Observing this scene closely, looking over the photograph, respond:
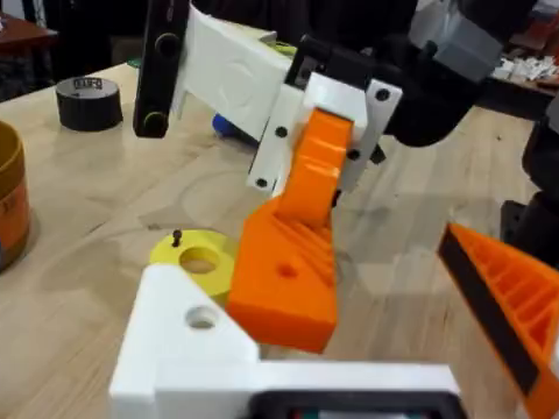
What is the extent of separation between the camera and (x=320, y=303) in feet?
0.507

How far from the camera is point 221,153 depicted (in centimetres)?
58.8

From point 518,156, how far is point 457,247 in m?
0.616

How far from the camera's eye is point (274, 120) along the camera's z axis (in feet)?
0.875

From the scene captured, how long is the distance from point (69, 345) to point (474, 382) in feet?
1.036

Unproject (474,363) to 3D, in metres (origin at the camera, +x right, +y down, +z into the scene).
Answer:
(0.160, 0.127, 0.361)

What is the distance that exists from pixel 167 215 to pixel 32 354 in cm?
19.5

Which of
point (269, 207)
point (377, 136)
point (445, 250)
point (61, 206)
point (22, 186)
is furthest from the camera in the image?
point (61, 206)

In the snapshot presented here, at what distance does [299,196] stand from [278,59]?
132 millimetres

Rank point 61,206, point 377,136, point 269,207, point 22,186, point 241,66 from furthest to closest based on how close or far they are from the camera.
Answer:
1. point 61,206
2. point 22,186
3. point 241,66
4. point 377,136
5. point 269,207

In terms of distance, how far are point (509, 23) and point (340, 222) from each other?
253 millimetres

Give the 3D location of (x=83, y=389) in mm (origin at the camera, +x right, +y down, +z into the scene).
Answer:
(-136, 124, 283)

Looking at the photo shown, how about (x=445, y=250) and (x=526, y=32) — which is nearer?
(x=445, y=250)

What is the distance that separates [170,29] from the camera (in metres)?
0.297

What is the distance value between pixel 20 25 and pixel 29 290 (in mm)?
1277

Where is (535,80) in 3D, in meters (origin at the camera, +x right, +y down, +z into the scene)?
(0.930, -0.470, 1.624)

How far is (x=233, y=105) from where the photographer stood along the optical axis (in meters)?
0.302

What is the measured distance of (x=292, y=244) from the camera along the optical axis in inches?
6.90

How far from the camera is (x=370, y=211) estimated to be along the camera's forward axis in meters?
0.524

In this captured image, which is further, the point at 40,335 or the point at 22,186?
the point at 22,186

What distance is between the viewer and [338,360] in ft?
1.118

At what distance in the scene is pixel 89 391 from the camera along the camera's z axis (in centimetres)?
28.2

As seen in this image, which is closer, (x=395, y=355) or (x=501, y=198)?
(x=395, y=355)
